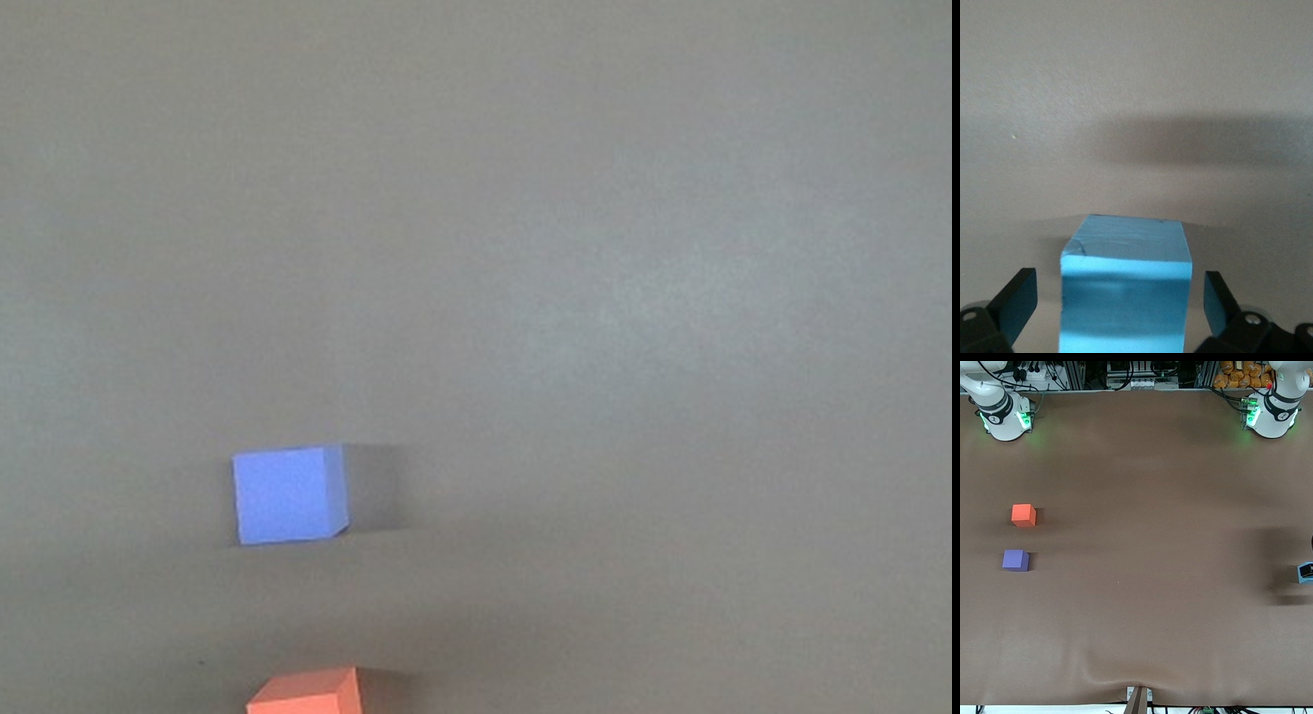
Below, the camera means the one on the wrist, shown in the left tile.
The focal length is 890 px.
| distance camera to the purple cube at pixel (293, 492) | 59 centimeters |
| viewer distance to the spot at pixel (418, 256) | 65 centimeters |
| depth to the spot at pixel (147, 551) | 66 centimeters |
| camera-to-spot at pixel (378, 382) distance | 65 centimeters |
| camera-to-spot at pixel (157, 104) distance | 66 centimeters |
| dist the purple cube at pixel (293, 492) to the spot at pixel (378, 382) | 10 centimeters |
